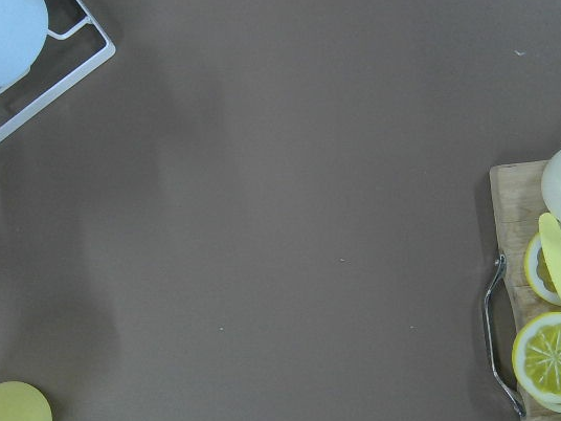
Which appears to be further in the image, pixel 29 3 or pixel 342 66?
pixel 342 66

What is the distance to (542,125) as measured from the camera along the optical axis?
1.142 feet

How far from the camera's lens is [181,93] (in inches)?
14.21

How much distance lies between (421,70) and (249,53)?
0.127m

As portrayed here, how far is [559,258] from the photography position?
12.71 inches

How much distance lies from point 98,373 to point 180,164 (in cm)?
16.3

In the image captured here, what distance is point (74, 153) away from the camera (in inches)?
14.33

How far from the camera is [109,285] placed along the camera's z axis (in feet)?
1.183

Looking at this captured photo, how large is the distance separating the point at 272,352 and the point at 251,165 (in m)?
0.136

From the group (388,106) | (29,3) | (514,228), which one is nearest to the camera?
(29,3)

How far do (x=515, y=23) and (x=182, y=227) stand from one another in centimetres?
28.6

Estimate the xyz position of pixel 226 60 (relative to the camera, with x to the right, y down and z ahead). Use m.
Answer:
(-0.040, -0.111, 0.360)

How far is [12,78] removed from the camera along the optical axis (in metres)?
0.280

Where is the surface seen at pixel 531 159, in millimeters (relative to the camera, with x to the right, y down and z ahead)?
(182, -37, 348)

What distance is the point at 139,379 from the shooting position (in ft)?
1.174

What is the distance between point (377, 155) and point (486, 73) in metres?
0.100

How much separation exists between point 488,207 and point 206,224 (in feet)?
0.671

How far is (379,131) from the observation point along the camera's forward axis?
0.353 m

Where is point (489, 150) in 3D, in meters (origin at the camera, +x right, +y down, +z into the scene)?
(0.152, -0.044, 0.349)

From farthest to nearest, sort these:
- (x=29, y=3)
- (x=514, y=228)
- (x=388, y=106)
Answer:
(x=388, y=106) > (x=514, y=228) > (x=29, y=3)

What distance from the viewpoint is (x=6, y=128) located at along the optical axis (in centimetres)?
35.9

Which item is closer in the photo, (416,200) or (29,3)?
(29,3)
